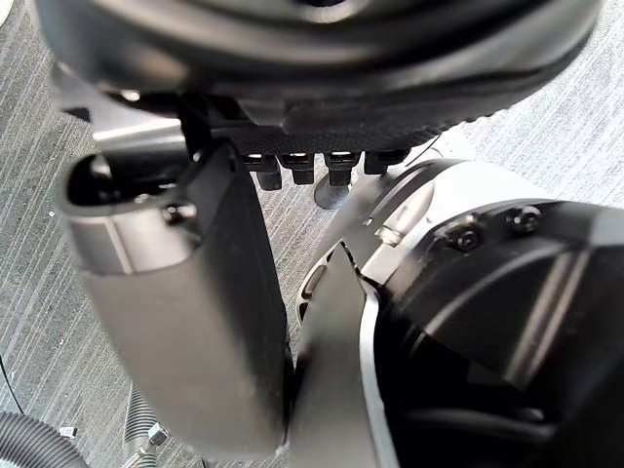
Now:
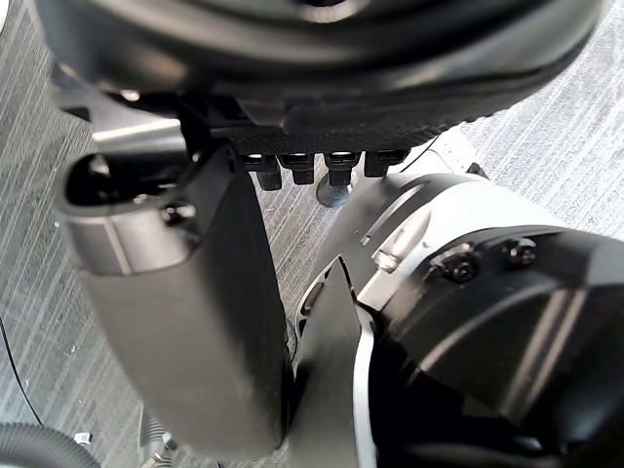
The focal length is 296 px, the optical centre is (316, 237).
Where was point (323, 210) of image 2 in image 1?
[320, 211]
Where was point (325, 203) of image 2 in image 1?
[322, 205]
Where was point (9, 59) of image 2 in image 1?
[13, 47]
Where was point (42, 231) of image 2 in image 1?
[36, 220]
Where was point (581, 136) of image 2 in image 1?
[577, 150]
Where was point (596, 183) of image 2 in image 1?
[589, 197]
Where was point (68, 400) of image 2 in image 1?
[53, 393]
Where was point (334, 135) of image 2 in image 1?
on the gripper
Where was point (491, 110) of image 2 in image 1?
on the gripper
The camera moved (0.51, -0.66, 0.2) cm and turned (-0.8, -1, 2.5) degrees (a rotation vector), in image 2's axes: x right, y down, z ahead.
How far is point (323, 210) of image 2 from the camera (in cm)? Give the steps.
In image 1: (320, 211)
Lens distortion: small
Corrected for the turn = (320, 211) rotated by (0.8, 1, -2.5) degrees = (324, 207)
Parallax in y = 207 - 210 = -3 px, too small to triangulate
Depth by eye ≈ 64.4 cm
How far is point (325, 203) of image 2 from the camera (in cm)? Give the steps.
In image 1: (322, 205)
Lens distortion: small
Corrected for the turn = (322, 205) rotated by (0.8, 1, -2.5) degrees = (326, 200)
Parallax in y = 200 - 203 = -3 px, too small to triangulate
Depth by eye ≈ 62.8 cm
